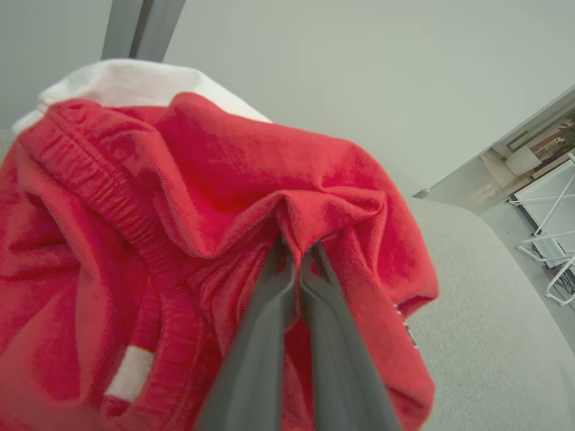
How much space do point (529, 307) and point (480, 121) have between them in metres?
0.557

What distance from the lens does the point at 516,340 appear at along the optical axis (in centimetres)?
39.1

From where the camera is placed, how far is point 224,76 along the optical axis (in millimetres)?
492

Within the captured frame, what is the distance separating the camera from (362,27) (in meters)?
0.488

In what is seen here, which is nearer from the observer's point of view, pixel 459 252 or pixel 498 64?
pixel 459 252

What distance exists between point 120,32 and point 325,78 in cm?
34.2

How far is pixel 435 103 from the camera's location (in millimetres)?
701

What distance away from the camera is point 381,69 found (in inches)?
22.50

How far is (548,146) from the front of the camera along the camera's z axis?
11.317ft

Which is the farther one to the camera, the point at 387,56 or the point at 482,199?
the point at 482,199

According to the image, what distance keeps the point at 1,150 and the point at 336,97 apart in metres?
0.544

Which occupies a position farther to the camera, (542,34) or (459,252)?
(542,34)

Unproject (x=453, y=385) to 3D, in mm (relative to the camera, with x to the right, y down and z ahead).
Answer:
(157, 161, 275)

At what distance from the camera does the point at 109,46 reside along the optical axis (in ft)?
1.324

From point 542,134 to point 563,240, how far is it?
1599 mm

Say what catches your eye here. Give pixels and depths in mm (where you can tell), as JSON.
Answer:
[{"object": "grey seat", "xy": [501, 299], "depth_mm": 440}, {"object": "red clothing", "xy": [100, 239]}]

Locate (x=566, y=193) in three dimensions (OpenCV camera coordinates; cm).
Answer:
(267.7, -21.0, 275.0)

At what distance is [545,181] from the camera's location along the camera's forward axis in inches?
114.07
